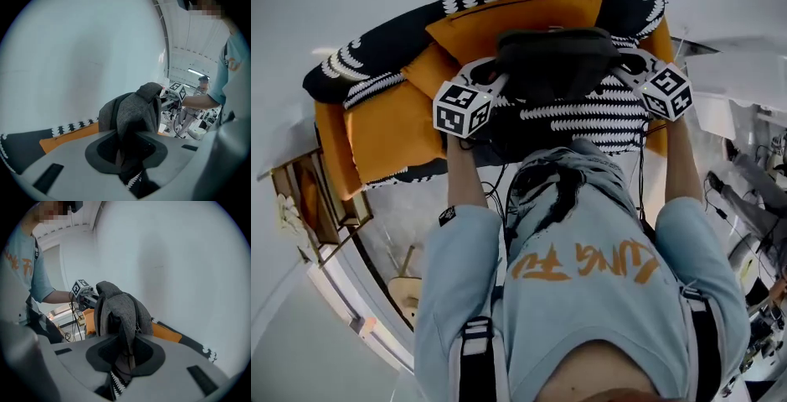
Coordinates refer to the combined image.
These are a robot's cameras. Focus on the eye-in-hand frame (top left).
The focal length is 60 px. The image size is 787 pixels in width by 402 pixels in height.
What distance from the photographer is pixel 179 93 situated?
22.2 cm

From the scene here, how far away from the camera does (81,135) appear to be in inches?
9.54

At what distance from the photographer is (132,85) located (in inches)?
26.55

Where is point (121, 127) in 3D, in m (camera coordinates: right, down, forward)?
(-0.006, 0.043, 0.085)

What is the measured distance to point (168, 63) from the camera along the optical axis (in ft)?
8.578

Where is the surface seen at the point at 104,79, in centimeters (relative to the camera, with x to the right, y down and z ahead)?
(-14.3, -13.7, 38.1)

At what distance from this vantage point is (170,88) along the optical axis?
0.275 meters

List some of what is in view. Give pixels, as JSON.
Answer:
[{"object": "wall", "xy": [78, 51]}]

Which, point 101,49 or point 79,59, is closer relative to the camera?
point 79,59

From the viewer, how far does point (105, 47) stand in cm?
28.8

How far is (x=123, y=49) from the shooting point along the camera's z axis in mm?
398

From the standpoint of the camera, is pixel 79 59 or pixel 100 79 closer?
pixel 79 59

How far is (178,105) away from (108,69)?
465mm

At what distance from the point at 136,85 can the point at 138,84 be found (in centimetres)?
6.4

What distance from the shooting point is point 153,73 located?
1.127 meters

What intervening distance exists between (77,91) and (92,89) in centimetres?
9.2

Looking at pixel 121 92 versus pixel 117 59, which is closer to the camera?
pixel 117 59

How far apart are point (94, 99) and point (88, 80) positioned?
0.129m
